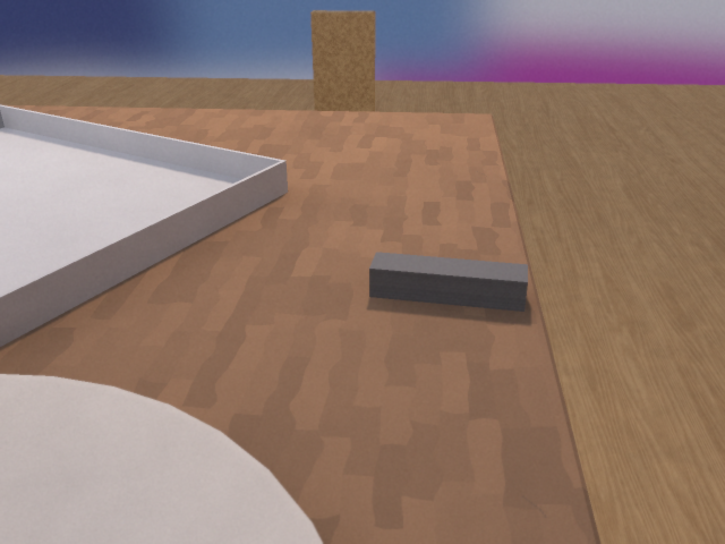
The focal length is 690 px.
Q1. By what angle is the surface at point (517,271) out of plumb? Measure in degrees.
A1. 90°

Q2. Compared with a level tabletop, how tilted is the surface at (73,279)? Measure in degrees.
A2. 90°

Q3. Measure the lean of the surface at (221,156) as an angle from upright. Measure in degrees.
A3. 0°

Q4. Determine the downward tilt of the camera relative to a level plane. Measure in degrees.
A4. 28°

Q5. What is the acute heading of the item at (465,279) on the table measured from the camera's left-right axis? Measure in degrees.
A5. 12°

